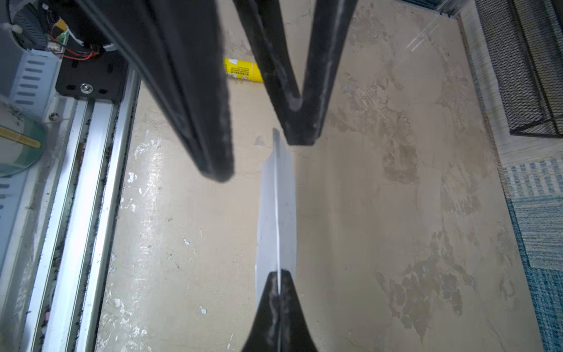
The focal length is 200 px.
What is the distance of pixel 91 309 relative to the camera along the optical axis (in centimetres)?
22.2

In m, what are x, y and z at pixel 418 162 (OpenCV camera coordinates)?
(0.272, -0.021, 0.384)

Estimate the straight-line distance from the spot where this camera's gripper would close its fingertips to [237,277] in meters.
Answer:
0.193

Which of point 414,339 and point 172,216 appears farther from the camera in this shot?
point 414,339

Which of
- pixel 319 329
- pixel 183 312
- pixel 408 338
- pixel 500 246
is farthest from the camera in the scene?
pixel 500 246

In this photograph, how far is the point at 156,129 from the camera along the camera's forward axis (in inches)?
11.00

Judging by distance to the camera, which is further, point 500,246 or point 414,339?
point 500,246

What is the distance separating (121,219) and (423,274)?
0.459 m

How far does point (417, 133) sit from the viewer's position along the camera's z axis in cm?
40.0

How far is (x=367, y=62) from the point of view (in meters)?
0.410

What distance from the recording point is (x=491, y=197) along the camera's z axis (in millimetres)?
411

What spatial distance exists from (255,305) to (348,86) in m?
0.379

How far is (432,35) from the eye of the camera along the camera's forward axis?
0.487 meters

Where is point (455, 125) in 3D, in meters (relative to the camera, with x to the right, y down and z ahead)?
(0.388, -0.099, 0.433)

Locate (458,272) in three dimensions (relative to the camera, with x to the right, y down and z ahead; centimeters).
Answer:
(31.9, 16.4, 34.9)

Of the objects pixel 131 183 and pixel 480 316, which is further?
pixel 480 316

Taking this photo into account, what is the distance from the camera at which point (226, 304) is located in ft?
0.830

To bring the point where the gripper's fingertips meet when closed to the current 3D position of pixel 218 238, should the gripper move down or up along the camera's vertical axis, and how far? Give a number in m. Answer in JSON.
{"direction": "down", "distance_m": 0.031}

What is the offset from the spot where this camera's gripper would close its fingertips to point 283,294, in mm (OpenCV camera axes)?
(3, -6, -17)

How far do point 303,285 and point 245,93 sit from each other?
0.952 ft

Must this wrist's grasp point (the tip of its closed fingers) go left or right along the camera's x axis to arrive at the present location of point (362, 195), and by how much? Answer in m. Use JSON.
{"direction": "right", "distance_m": 0.144}

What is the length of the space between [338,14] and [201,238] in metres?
0.268

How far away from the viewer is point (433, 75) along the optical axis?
1.485ft

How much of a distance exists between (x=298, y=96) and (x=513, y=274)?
57.5 centimetres

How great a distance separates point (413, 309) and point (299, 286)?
0.638ft

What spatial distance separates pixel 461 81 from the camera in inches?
18.61

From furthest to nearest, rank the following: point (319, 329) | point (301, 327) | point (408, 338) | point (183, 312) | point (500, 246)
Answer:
point (500, 246) > point (408, 338) > point (319, 329) > point (183, 312) > point (301, 327)
